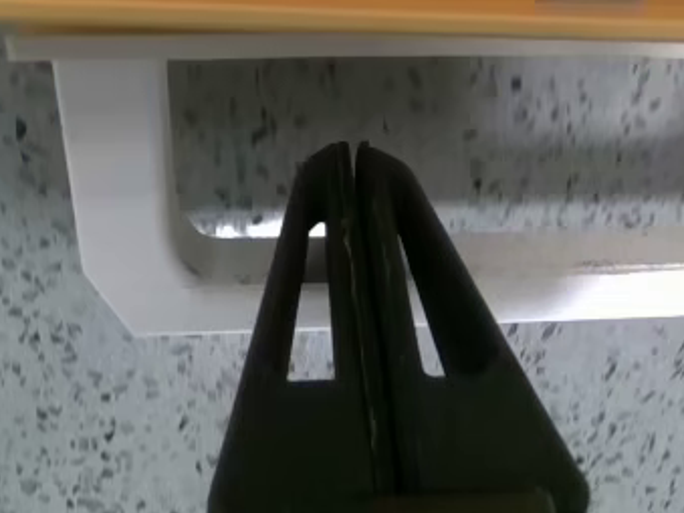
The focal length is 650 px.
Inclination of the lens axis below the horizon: 62°
